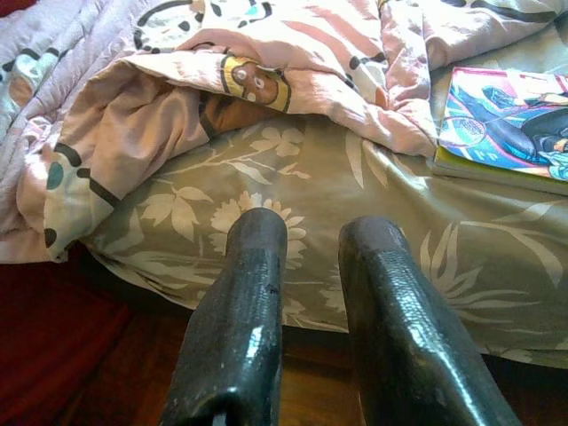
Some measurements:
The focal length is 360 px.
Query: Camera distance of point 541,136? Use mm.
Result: Estimated at 319 millimetres.
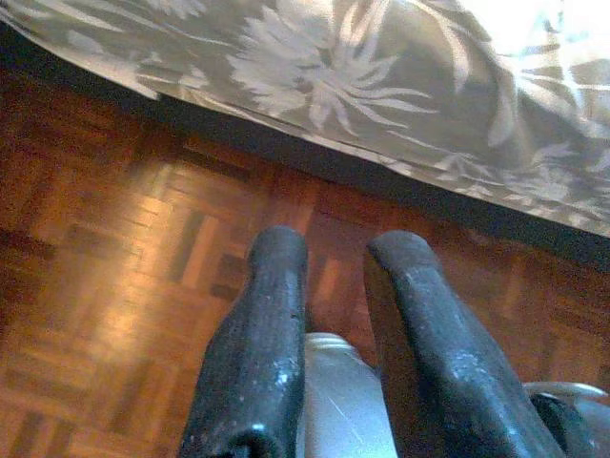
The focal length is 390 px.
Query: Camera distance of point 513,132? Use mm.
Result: Estimated at 367 millimetres.
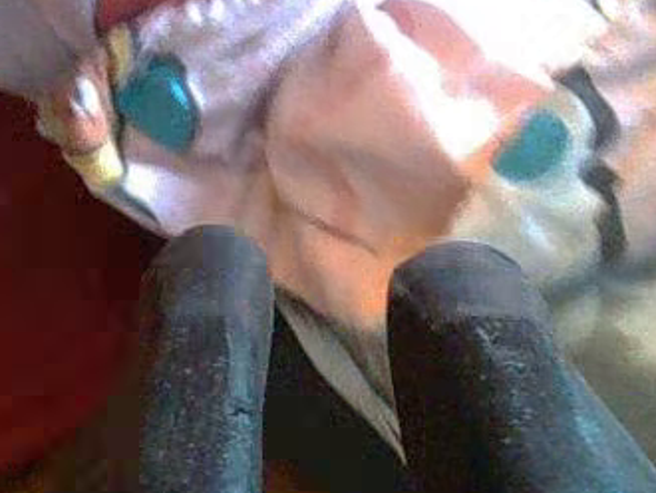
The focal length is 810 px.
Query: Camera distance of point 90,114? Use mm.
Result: Estimated at 314 millimetres.
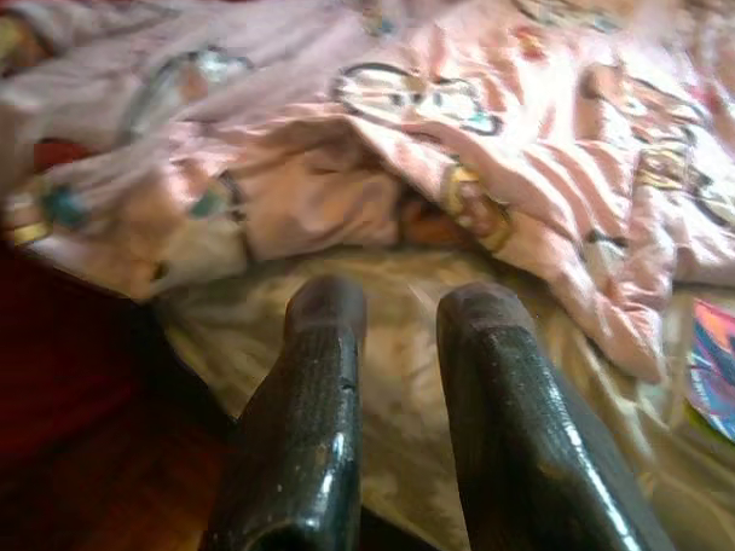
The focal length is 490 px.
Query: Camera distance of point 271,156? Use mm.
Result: Estimated at 405 millimetres.
